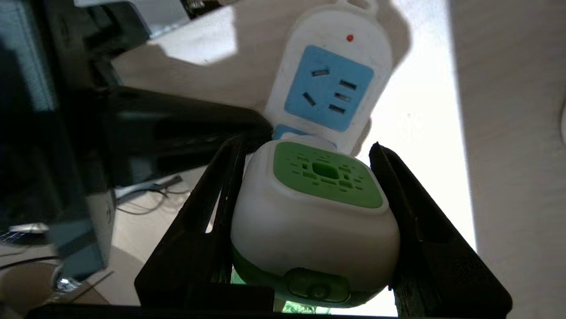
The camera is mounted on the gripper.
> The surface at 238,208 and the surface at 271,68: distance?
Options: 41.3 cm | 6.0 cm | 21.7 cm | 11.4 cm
11.4 cm
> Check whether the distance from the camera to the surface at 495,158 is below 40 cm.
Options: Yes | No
Yes
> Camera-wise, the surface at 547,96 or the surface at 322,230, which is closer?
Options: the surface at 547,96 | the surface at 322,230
the surface at 322,230
